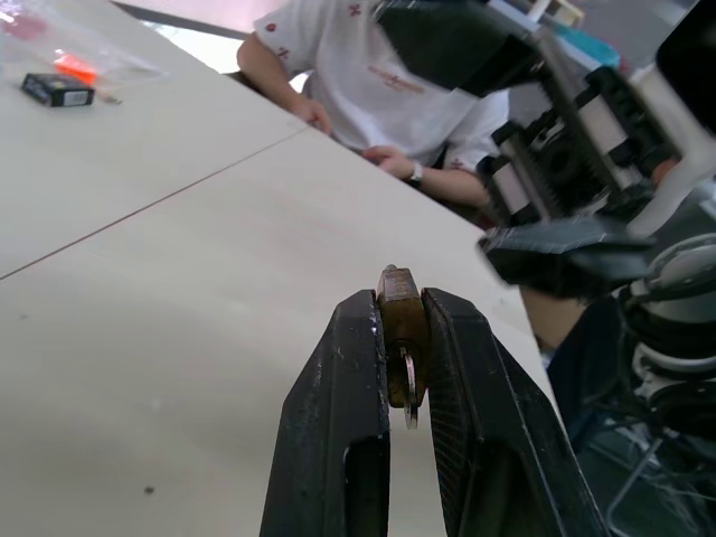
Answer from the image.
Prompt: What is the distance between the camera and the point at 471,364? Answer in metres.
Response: The depth is 0.07 m.

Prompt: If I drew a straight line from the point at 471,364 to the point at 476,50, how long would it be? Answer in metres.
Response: Somewhere around 0.11 m.

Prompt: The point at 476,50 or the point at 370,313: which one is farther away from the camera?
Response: Farther: the point at 476,50

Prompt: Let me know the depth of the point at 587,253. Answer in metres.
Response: It's roughly 0.11 m from the lens.

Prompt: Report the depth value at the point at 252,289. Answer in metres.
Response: Its depth is about 0.30 m.

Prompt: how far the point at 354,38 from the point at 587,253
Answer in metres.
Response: Close to 0.92 m.

